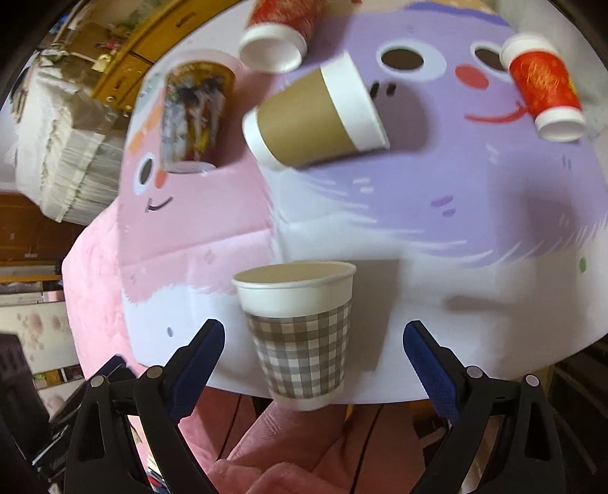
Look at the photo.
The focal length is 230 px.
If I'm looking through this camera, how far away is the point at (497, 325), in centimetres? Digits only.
12.9
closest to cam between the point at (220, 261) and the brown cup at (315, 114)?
brown cup at (315, 114)
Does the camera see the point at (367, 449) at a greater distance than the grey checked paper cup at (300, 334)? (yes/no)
Yes.
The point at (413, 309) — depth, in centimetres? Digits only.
15.3
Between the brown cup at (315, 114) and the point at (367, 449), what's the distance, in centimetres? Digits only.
39.1
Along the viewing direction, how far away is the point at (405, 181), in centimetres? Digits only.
15.3
